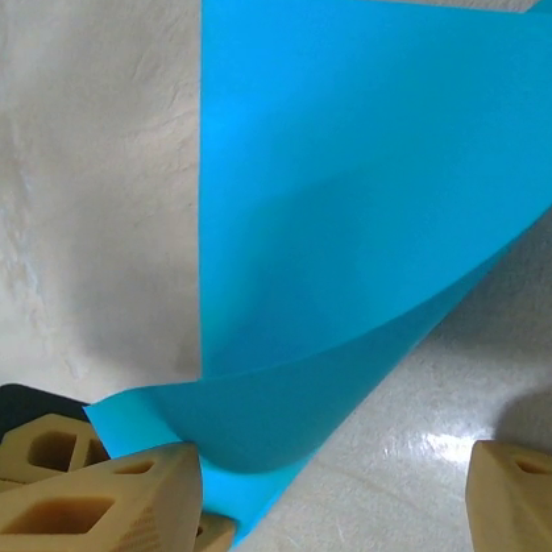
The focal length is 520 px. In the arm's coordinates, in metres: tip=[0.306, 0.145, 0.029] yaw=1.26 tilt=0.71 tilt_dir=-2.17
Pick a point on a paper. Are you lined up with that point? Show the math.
Paper: at (385, 141)
Where the gripper would land if lowered vertically: (393, 421)
Error right in the image ~ 0.000 m
Error up in the image ~ 0.057 m
Image right, in the arm's axes = (cos(yaw), sin(yaw)) = (cos(1.26), sin(1.26)) = (0.306, 0.952)
Image up, in the arm's axes = (-sin(yaw), cos(yaw)) = (-0.952, 0.306)
Move = error right * image right + error up * image up = 0.000 * (0.306, 0.952) + 0.057 * (-0.952, 0.306) = (-0.054, 0.017) m
Target = tip + move = (0.306, 0.145) + (-0.054, 0.017) = (0.252, 0.162) m
Length of the move = sqrt((-0.054)**2 + 0.017**2) = 0.057 m
Lined up (within 0.02 m)? 0.057 >= 0.02, so no
